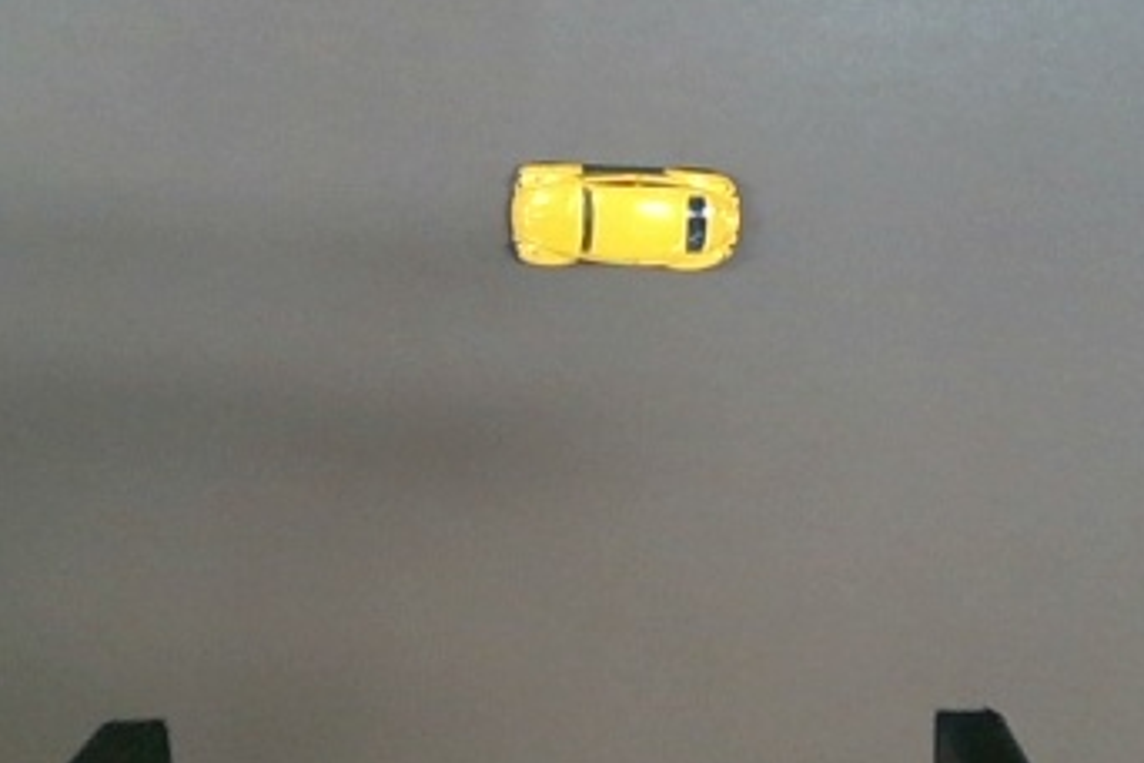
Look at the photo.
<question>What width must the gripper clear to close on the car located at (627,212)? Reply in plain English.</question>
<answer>To fit around the car located at (627,212), the fingers should spread 1.7 inches.</answer>
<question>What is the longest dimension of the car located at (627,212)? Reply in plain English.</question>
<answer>Along its longest axis, the car located at (627,212) measures 4.1 inches.</answer>
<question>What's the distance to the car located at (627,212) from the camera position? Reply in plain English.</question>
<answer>From where the picture was taken, the car located at (627,212) is about 22.8 inches away.</answer>
